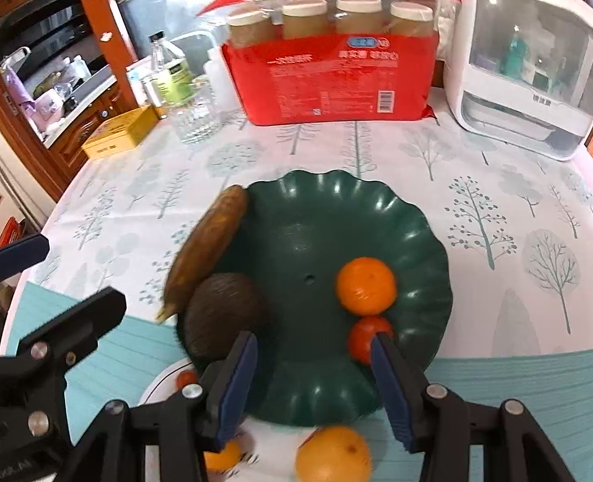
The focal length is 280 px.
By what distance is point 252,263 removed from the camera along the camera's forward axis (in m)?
0.260

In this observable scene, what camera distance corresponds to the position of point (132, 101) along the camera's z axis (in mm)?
549

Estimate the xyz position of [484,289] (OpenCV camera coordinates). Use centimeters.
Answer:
(17.6, 4.2, 21.1)

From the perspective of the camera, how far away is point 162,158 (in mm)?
421

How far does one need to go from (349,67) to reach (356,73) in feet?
0.039

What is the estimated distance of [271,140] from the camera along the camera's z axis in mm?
387

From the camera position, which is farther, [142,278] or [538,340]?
[142,278]

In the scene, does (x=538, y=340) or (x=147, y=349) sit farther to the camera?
(x=147, y=349)

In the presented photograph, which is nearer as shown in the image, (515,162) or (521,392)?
(521,392)

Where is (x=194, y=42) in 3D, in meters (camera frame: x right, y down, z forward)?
(-0.206, -0.397, 0.415)

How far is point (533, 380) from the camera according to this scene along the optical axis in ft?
0.497

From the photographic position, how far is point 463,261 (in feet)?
0.761

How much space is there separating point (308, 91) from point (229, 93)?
0.176m

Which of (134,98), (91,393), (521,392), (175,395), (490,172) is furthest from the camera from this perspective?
(134,98)

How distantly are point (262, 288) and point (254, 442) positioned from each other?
0.135 metres

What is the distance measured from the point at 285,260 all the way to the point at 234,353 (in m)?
0.159

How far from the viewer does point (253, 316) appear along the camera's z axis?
18.7 centimetres

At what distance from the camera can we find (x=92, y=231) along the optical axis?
35.5 centimetres

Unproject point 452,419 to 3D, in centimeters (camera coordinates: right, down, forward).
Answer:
(4.3, 4.9, 5.5)

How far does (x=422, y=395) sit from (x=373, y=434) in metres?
0.137

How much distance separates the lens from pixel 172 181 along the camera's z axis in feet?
1.227

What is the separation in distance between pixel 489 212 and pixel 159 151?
52.0cm

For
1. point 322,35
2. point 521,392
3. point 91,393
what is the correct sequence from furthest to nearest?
point 322,35, point 91,393, point 521,392
